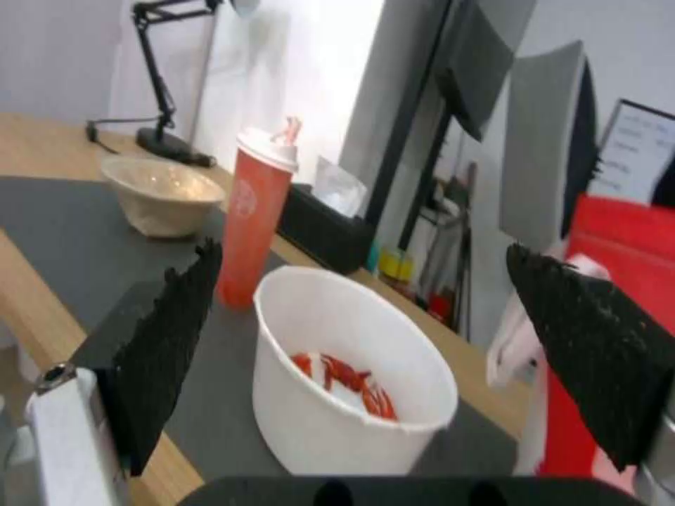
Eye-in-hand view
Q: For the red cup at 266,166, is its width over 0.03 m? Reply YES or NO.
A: YES
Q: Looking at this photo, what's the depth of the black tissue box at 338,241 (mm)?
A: approx. 762 mm
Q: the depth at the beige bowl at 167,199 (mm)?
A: approx. 518 mm
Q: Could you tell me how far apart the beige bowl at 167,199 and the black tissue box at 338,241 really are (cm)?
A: approx. 36.0 cm
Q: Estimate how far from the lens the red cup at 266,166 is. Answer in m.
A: approx. 0.443 m
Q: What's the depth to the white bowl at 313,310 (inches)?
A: approx. 18.5 in
